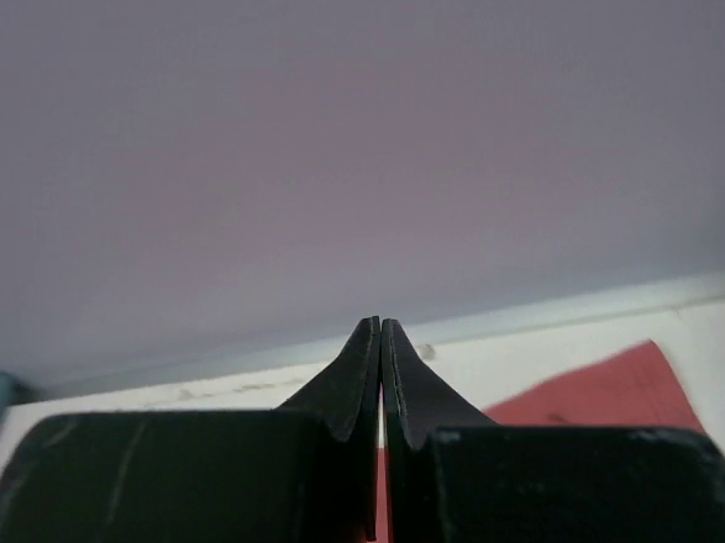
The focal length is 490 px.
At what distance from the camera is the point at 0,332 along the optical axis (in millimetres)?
451

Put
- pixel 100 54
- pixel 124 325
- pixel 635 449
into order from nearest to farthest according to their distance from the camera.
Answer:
1. pixel 635 449
2. pixel 100 54
3. pixel 124 325

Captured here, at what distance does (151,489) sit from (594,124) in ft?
0.826

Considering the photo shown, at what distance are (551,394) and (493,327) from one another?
0.071 meters

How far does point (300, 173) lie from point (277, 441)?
0.808 feet

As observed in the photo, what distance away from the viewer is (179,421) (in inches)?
1.35

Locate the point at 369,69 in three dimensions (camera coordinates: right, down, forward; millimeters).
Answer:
(3, -90, 215)

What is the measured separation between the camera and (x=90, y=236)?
32.5 cm

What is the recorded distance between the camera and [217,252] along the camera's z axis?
13.07 inches

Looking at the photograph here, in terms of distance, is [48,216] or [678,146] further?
[48,216]

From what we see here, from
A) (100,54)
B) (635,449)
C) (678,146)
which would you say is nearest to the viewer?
(635,449)

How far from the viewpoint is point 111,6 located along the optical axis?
0.655 ft

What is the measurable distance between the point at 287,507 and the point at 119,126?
0.863 feet

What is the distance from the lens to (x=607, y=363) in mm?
295

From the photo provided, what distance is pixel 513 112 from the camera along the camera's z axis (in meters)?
0.229

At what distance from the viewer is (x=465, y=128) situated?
0.238 meters

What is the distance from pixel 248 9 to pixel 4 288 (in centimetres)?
32.2

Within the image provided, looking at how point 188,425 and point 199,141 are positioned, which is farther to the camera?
point 199,141

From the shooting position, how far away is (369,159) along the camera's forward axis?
0.258 m

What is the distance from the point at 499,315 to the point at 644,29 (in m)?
0.217

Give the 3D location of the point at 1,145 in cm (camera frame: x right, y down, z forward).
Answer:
(-19.1, -6.7, 26.4)

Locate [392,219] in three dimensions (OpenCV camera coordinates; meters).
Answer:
(0.018, -0.032, 0.296)

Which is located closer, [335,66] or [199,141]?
[335,66]
